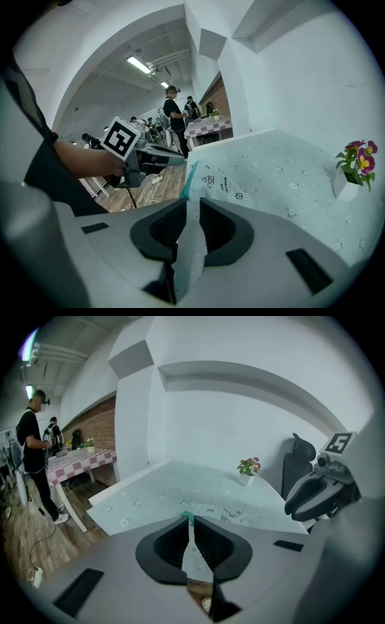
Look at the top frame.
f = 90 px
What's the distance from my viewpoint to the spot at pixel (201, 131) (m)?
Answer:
Looks like 1.311 m.
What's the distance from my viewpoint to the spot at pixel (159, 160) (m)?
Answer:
Looks like 0.208 m.
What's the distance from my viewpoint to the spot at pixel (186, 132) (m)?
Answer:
Looks like 1.316 m.
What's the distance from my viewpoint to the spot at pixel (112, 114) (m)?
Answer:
Looks like 3.496 m.
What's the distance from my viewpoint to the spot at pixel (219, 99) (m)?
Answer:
Looks like 1.768 m.
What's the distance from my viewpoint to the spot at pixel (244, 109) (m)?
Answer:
Looks like 0.633 m.
